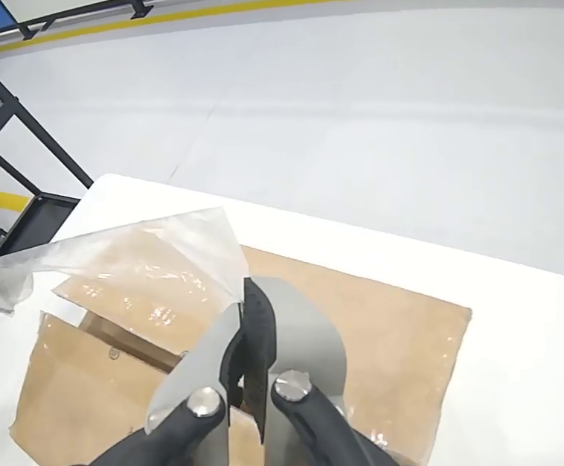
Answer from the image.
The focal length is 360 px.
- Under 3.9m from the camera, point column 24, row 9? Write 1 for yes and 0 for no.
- 1
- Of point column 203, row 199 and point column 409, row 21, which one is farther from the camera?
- My answer is point column 409, row 21.
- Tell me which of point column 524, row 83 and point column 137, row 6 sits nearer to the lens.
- Point column 524, row 83 is closer.
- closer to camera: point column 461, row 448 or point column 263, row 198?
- Closer: point column 461, row 448
